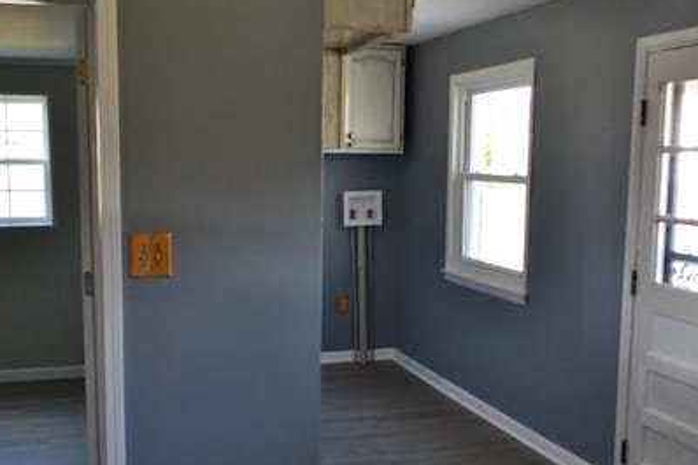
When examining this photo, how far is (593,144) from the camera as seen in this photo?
409 cm

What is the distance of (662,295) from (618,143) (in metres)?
0.72

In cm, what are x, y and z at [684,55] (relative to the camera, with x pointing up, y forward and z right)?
(68, 347, 130)

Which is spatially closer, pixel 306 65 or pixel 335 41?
pixel 306 65

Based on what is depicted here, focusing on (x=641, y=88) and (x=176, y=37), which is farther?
(x=641, y=88)

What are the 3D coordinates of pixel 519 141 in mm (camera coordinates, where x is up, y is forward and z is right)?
(503, 4919, 947)

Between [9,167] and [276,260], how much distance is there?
372 centimetres

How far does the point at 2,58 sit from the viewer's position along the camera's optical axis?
5674mm

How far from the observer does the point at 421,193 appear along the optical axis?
6.06 meters

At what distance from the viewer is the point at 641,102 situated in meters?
3.72

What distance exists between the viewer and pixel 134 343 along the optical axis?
2.67 meters

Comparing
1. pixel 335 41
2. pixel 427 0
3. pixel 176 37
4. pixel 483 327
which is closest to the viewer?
pixel 176 37

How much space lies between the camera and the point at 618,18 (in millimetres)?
3879

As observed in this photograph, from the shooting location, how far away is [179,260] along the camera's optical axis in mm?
2693

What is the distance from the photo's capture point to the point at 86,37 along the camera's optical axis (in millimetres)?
2763

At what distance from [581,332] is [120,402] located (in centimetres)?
236

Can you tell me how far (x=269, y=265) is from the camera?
2779 millimetres

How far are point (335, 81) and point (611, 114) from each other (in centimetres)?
190

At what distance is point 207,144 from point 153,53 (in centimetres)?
31

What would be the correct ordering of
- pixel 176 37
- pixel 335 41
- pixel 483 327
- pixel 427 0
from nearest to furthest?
pixel 176 37 < pixel 335 41 < pixel 427 0 < pixel 483 327

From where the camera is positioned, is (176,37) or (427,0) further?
(427,0)

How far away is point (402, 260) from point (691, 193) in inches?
121

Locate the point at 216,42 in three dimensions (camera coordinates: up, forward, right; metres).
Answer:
(0.57, 2.67, -0.40)
